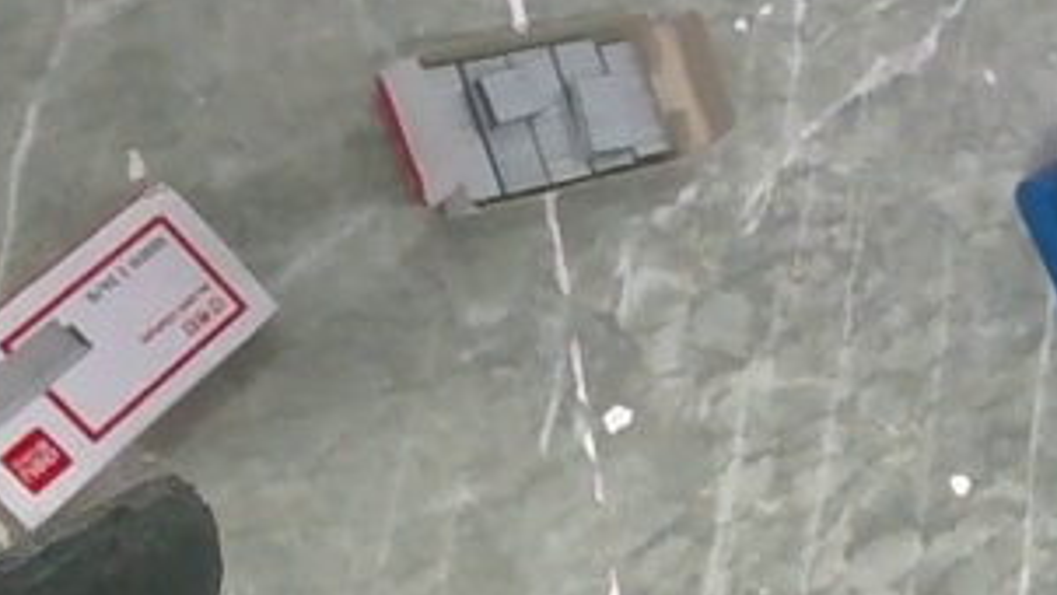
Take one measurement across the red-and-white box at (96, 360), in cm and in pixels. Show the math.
True span ≈ 3.7 cm
Edges: (28, 284), (152, 422)
Span in pixels = √((152 - 28)² + (422 - 284)²) = 186 px
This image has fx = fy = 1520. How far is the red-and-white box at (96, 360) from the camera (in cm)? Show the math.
Distance = focal length × true span / span in pixels = 1520 × 3.7 / 186 = 30.2 cm
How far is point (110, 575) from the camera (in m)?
0.12
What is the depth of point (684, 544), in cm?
38.7
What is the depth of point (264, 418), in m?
0.34
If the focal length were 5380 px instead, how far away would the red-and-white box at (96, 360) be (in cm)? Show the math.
Distance = focal length × true span / span in pixels = 5380 × 3.7 / 186 = 107.0 cm
